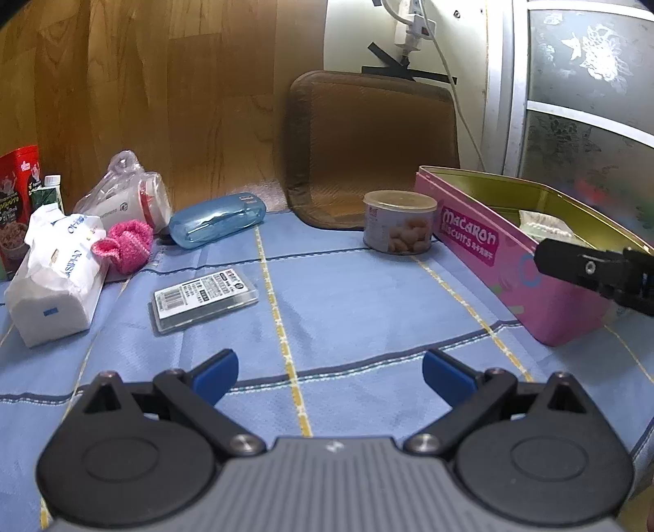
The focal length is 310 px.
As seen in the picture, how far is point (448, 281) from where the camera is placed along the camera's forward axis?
0.274 m

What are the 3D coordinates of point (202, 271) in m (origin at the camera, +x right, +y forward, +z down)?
(-0.131, 0.285, -0.009)

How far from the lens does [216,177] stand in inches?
18.25

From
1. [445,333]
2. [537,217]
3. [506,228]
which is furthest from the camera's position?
[537,217]

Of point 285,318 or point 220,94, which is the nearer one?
point 285,318

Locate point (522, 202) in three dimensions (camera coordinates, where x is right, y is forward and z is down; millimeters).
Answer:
(349, 471, -144)

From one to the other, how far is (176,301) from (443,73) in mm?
643

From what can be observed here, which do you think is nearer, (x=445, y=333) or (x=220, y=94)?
(x=445, y=333)

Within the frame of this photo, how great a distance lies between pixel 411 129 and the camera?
505mm

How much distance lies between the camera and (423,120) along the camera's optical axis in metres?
0.506

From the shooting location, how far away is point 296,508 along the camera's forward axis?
3.9 cm

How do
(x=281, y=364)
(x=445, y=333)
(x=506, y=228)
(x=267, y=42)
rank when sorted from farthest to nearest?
(x=267, y=42) → (x=506, y=228) → (x=445, y=333) → (x=281, y=364)

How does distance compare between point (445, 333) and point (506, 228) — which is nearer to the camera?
point (445, 333)

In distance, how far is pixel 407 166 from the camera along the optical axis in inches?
20.92

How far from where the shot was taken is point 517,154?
578mm

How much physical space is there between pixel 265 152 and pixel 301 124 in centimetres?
7.8

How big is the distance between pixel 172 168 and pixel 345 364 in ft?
1.423

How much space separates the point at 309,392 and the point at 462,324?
13.1 centimetres

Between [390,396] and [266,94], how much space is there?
0.474 m

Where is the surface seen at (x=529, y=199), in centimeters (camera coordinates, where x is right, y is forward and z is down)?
(36.5, 46.9, -15.2)

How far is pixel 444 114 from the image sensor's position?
0.516 meters

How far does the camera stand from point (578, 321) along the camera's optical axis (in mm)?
191

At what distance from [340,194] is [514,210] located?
0.319 meters
